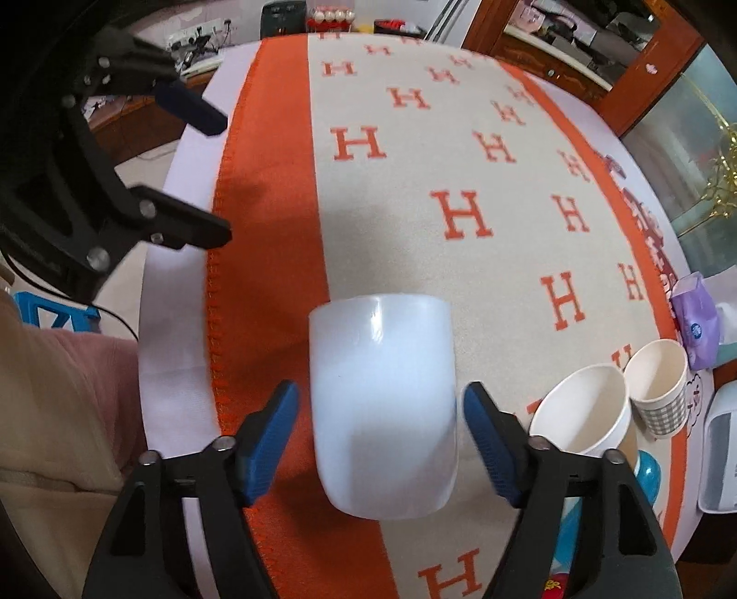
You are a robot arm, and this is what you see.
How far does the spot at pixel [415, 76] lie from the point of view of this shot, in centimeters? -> about 26.4 centimeters
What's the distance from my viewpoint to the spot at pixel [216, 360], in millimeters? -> about 140 millimeters
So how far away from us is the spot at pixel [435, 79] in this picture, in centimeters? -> about 27.0 centimeters
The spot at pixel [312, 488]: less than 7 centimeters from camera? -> no
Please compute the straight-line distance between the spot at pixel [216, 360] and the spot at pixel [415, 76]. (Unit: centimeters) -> about 37.9 centimeters
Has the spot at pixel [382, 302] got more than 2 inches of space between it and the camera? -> yes
